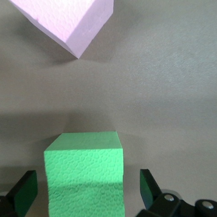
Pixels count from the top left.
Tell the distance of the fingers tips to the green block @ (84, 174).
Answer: ~1.3 inches.
